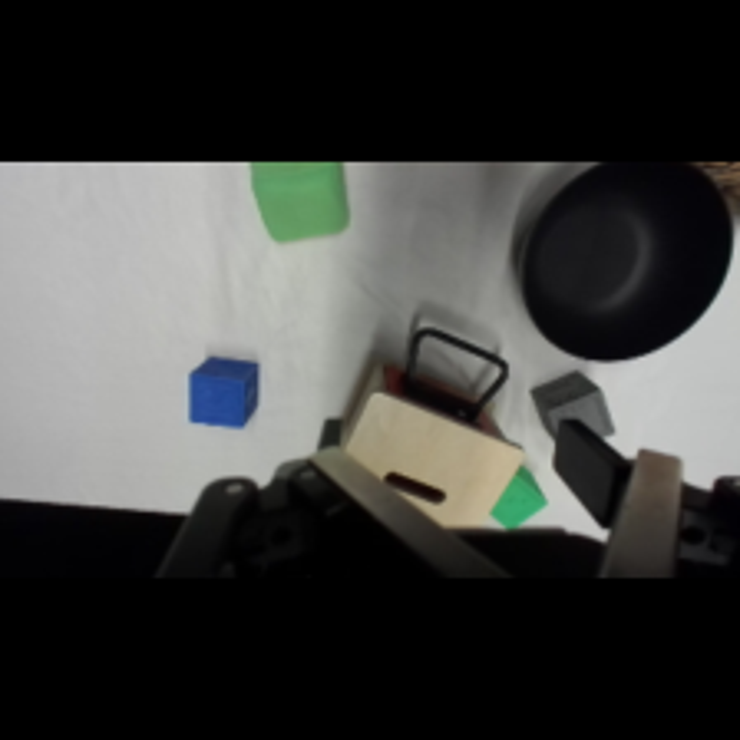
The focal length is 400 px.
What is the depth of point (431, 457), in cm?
37.4
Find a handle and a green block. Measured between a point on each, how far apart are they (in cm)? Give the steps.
Handle: pixel (414, 388), depth ≈ 40.2 cm
Green block: pixel (295, 203), depth ≈ 35.9 cm
Difference across the image ≈ 20.2 cm
Depth difference = 40.2 - 35.9 = 4.3 cm
Straight-line distance = √(difference across the image² + depth difference²) = √(20.2² + 4.3²) = 20.7 cm
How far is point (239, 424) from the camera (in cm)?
42.7
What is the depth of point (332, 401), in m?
0.473
